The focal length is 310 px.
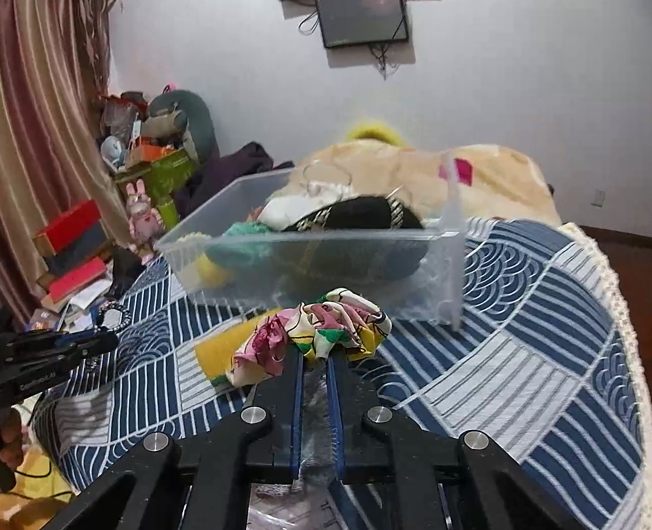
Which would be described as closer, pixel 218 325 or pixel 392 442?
pixel 392 442

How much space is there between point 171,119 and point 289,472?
1.865m

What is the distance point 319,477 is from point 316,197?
0.227 metres

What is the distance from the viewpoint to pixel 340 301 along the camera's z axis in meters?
0.143

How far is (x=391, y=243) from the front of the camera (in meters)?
0.175

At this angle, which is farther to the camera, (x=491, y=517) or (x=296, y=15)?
(x=296, y=15)

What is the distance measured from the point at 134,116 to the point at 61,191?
0.641m

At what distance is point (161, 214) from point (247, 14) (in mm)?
1164

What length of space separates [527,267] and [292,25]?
5.175 ft

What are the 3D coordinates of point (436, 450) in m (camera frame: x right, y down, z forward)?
(0.029, 0.047, 0.066)

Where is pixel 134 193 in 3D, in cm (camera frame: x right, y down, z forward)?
(-70.1, -27.3, 97.9)

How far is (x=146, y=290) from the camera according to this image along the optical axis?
351 millimetres

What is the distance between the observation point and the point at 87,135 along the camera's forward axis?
4.335 feet

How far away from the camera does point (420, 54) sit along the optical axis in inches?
45.04

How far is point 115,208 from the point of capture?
1.512 metres

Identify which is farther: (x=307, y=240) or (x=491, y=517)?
(x=307, y=240)

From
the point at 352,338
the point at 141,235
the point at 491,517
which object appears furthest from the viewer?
the point at 141,235

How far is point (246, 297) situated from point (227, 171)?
0.607 metres

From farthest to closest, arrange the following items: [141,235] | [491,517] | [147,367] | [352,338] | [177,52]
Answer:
[177,52], [141,235], [147,367], [352,338], [491,517]

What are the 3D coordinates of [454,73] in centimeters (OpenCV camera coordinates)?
(59.4, -87.5, 114.3)

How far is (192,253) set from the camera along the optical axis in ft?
0.788

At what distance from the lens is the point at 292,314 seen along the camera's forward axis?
13.2cm

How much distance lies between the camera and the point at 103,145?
1.494 m
